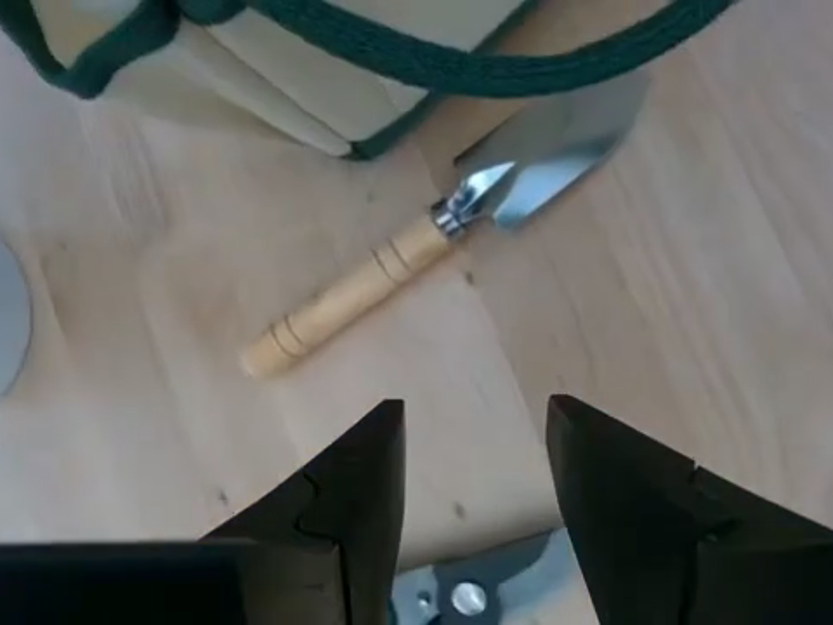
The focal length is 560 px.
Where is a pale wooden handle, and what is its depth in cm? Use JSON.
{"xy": [417, 249], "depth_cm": 20.5}
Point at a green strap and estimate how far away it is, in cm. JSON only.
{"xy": [439, 68], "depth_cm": 10.7}
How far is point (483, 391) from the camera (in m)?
0.202
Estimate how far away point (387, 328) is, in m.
0.213
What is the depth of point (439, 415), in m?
0.207
